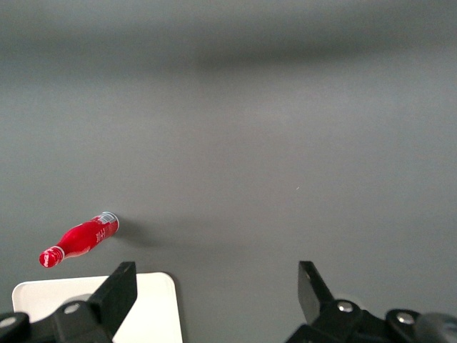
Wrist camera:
The bottle is roughly 2.1 inches across.
The bottle is at a depth of 19.8 inches.
